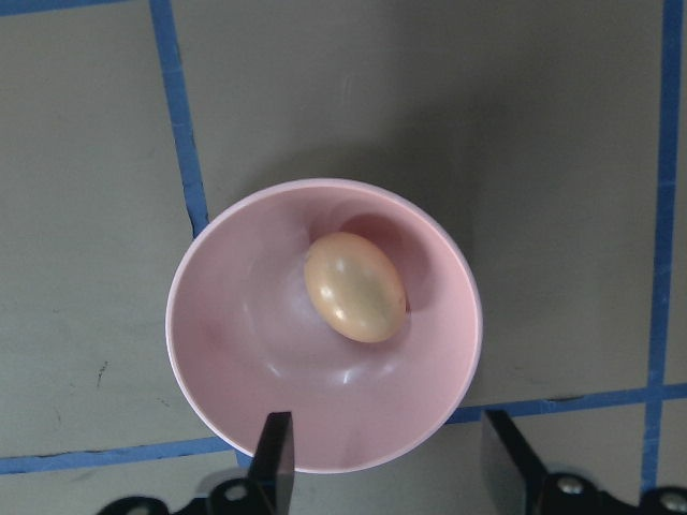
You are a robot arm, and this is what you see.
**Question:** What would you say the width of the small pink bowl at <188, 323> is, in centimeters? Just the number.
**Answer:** 13.4

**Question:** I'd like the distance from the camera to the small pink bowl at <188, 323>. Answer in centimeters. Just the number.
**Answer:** 22.1

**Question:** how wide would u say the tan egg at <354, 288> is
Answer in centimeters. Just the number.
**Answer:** 5.7

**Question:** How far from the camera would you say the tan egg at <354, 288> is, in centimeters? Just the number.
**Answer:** 22.8

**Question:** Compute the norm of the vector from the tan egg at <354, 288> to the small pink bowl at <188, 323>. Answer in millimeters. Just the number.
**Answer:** 76

